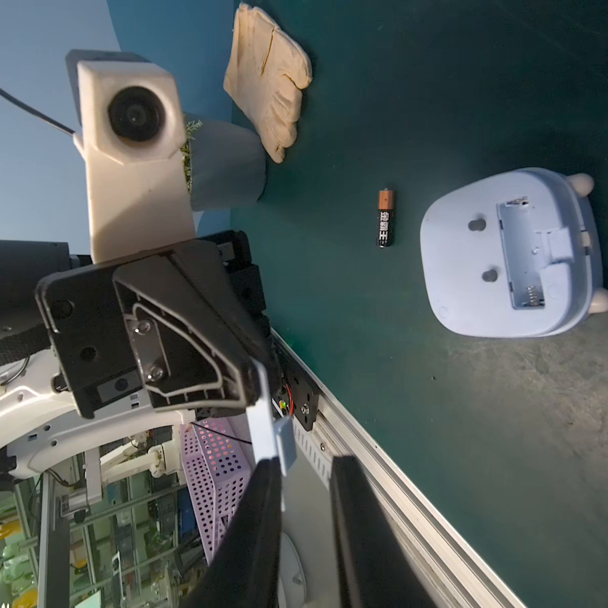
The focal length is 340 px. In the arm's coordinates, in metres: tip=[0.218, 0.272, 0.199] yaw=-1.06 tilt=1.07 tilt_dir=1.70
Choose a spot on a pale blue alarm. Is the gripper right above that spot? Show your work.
Pale blue alarm: at (477, 253)
Going straight down, the gripper lands at: (604, 361)
Offset right in the image: about -0.052 m
Offset up in the image: about 0.054 m
Image right, in the arm's axes = (cos(yaw), sin(yaw)) = (cos(-1.06), sin(-1.06)) = (0.489, -0.872)
Image up, in the arm's axes = (-sin(yaw), cos(yaw)) = (0.872, 0.489)
Move = offset right * image right + offset up * image up = -0.052 * (0.489, -0.872) + 0.054 * (0.872, 0.489) = (0.022, 0.072) m
Goal = tip + move = (0.218, 0.272) + (0.022, 0.072) = (0.240, 0.344) m
Length of the move = sqrt(0.022^2 + 0.072^2) = 0.075 m
Lined up (within 0.02 m)? 0.075 >= 0.02, so no
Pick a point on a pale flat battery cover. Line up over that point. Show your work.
Pale flat battery cover: at (267, 421)
Going straight down, the gripper lands at: (604, 361)
Offset right in the image: about -0.025 m
Offset up in the image: about 0.006 m (as if seen from straight overhead; perspective puts the point's pixel below the landing spot)
Image right, in the arm's axes = (cos(yaw), sin(yaw)) = (cos(-1.06), sin(-1.06)) = (0.489, -0.872)
Image up, in the arm's axes = (-sin(yaw), cos(yaw)) = (0.872, 0.489)
Move = offset right * image right + offset up * image up = -0.025 * (0.489, -0.872) + 0.006 * (0.872, 0.489) = (-0.007, 0.025) m
Goal = tip + move = (0.218, 0.272) + (-0.007, 0.025) = (0.211, 0.297) m
Length of the move = sqrt((-0.007)^2 + 0.025^2) = 0.026 m
Lined up already (within 0.02 m)? 0.026 >= 0.02, so no
